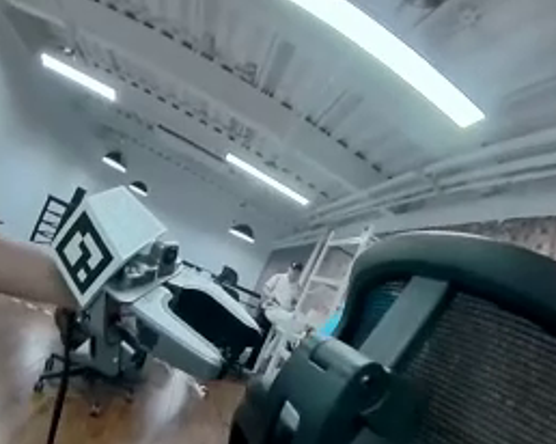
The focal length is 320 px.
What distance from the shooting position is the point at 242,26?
118.80 inches

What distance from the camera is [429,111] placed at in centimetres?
247.0

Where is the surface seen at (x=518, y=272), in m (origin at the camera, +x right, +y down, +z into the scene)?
(0.112, 0.019, 0.125)

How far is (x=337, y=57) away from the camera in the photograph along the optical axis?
8.329 ft

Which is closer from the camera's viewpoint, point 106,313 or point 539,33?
point 106,313

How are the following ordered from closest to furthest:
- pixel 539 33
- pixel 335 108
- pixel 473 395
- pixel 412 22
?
1. pixel 473 395
2. pixel 539 33
3. pixel 412 22
4. pixel 335 108

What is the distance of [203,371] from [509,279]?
0.779ft

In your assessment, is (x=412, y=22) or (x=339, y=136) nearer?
(x=412, y=22)

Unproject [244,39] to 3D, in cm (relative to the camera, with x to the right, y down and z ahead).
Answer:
(-38.7, -171.1, 317.5)

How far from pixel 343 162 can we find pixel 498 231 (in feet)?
7.197

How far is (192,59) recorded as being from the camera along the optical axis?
3.757 m

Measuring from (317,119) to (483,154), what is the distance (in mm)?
2168

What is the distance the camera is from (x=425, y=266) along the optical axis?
0.591 ft

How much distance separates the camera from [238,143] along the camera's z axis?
573.7 cm

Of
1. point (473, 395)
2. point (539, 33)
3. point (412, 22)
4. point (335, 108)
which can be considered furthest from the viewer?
point (335, 108)

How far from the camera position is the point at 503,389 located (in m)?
0.116

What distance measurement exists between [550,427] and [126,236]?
32.8cm

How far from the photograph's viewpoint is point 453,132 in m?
2.487

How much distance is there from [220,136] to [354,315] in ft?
19.004

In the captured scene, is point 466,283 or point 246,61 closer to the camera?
point 466,283

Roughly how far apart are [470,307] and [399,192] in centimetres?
335.6

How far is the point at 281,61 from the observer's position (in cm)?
319.7

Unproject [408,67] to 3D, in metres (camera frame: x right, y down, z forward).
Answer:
(0.588, -0.797, 1.536)
